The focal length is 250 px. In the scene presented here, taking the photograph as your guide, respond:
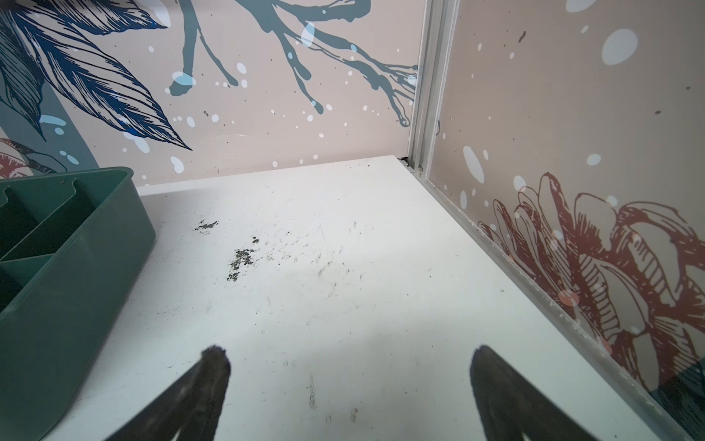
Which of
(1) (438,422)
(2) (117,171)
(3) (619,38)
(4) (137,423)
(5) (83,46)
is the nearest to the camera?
(4) (137,423)

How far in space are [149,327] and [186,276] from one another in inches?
2.22

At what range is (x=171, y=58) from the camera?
14.29 inches

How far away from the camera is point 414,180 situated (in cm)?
42.7

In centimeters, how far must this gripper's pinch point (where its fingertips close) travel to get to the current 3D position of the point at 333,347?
12.8

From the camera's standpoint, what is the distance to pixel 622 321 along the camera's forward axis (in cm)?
22.9

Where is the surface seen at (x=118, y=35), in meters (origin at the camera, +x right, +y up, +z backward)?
(-0.318, 0.232, -0.337)

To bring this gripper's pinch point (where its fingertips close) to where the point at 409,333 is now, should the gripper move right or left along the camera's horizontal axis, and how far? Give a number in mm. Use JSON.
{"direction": "right", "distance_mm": 53}

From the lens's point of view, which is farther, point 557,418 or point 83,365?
point 83,365

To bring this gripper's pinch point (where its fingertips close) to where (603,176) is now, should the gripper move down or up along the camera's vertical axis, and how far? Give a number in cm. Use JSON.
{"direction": "up", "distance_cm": 8.4}

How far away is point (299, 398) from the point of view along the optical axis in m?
0.181

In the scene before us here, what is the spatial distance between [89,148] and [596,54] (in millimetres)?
652

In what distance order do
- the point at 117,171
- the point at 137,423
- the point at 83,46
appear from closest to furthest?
the point at 137,423 < the point at 117,171 < the point at 83,46

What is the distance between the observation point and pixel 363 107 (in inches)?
18.28

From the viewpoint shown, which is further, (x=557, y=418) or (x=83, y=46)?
(x=83, y=46)

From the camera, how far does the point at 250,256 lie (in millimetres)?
291

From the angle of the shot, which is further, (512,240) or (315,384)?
(512,240)

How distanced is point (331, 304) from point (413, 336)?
8.0cm

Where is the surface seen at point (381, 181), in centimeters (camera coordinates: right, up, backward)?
(5.2, 5.6, -42.3)

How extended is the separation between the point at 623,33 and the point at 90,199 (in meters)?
0.532

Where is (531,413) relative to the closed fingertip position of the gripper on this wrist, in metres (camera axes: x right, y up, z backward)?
(0.048, 0.002, 0.030)

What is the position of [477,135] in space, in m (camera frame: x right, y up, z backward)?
(0.188, 0.112, -0.367)

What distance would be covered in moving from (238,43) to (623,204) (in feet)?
1.623

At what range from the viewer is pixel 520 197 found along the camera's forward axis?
0.311 m

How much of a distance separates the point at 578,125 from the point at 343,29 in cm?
34.1

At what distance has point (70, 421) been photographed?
17.1cm

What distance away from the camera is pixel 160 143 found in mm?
413
